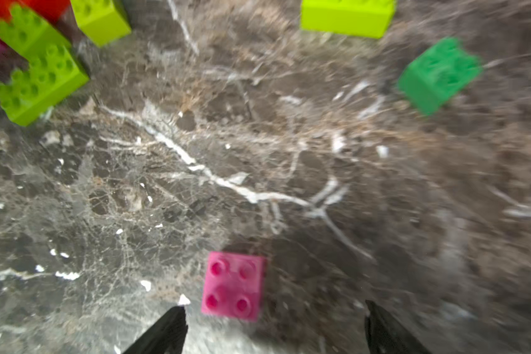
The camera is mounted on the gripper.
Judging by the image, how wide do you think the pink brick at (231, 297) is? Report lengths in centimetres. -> 3.2 centimetres
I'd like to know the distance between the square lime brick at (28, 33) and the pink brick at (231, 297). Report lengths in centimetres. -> 24.4 centimetres
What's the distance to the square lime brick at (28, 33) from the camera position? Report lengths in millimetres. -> 165 millimetres
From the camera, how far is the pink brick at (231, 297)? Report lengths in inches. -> 4.6 inches
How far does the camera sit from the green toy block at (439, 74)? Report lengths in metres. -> 0.136 metres
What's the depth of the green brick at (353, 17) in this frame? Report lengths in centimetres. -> 15.4 centimetres
